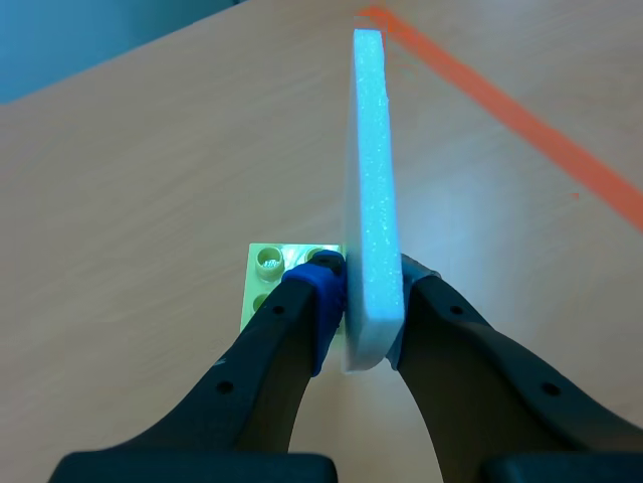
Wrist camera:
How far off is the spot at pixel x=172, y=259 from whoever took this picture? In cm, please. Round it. Its depth is about 25 cm.
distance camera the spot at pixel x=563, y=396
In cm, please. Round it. The depth is 6 cm.
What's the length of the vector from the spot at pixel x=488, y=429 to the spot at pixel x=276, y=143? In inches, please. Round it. Somewhere around 10 in.
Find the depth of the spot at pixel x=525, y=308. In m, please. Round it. It's 0.20 m away.
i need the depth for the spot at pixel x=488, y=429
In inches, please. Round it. Depth: 3 in.
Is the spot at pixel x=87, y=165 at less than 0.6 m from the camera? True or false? true
